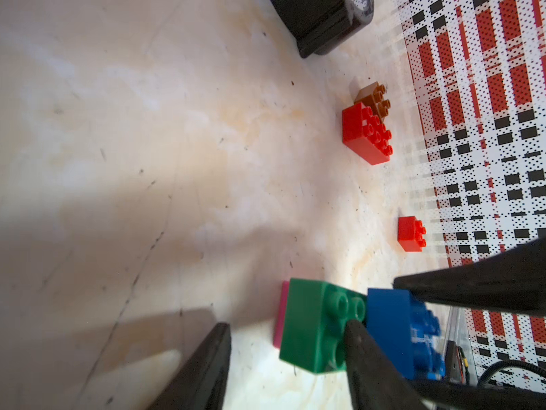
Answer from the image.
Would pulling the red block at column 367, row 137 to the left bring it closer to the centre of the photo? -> yes
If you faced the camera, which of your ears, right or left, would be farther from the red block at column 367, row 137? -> right
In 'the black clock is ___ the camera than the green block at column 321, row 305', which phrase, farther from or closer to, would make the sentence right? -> farther from
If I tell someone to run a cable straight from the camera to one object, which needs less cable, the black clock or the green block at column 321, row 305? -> the green block
